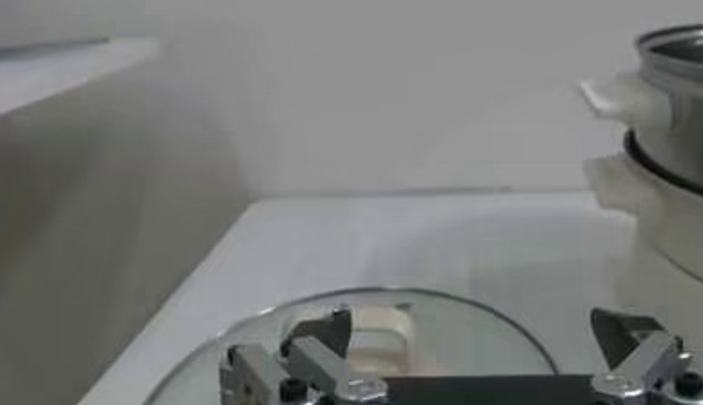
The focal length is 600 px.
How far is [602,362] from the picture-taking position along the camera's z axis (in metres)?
0.42

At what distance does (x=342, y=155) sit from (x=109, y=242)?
0.34 metres

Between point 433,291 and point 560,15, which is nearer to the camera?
point 433,291

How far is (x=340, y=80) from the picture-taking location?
2.341 feet

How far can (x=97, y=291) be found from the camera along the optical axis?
0.88m

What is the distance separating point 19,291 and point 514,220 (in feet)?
2.26

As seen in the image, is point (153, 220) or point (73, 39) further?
point (153, 220)

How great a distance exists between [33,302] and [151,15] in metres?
0.45

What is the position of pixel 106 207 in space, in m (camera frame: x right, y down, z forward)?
(-0.313, 0.006, 0.828)

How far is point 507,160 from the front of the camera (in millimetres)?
716

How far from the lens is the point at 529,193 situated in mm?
715

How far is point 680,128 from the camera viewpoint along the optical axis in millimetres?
321

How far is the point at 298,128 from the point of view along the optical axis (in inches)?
29.30

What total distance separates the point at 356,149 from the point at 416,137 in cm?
7.6

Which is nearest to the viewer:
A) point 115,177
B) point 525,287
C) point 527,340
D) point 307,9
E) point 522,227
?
point 527,340

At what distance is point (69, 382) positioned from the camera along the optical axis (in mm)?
949

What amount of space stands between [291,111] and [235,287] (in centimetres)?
24.9

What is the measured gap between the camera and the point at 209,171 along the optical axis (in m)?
0.79

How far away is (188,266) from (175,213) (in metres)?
0.08

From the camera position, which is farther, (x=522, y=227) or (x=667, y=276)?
(x=522, y=227)

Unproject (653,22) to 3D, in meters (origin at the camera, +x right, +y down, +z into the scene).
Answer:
(0.341, -0.204, 0.627)

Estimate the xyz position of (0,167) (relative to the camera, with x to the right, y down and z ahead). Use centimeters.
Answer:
(-44.0, -4.5, 82.7)

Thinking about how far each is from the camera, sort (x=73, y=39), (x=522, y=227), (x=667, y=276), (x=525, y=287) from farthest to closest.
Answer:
(x=73, y=39) > (x=522, y=227) > (x=525, y=287) > (x=667, y=276)
